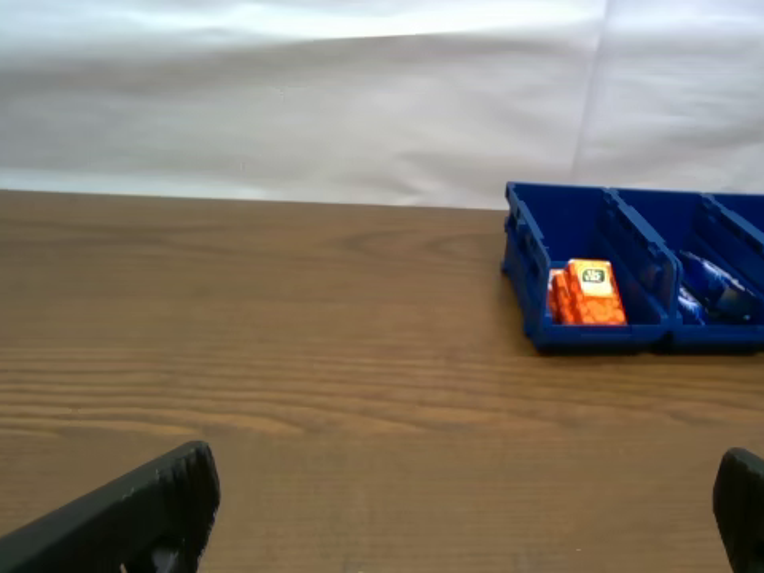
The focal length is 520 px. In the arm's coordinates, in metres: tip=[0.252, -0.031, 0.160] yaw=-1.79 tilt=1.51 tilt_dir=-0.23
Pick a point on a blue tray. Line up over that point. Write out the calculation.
Blue tray: at (761, 236)
Spot straight below the gripper: below the image
Offset right in the image ≈ 0.238 m
Offset up in the image ≈ 0.335 m
Image right, in the arm's axes = (cos(yaw), sin(yaw)) = (cos(-1.79), sin(-1.79)) = (-0.217, -0.976)
Image up, in the arm's axes = (-sin(yaw), cos(yaw)) = (0.976, -0.217)
Move = offset right · image right + offset up · image up = 0.238 · (-0.217, -0.976) + 0.335 · (0.976, -0.217) = (0.275, -0.305) m
New position = tip + move = (0.252, -0.031) + (0.275, -0.305) = (0.527, -0.336) m
Length of the move = √(0.275² + (-0.305)²) = 0.411 m
Already lined up (within 0.02 m)? 0.411 ≥ 0.02, so no
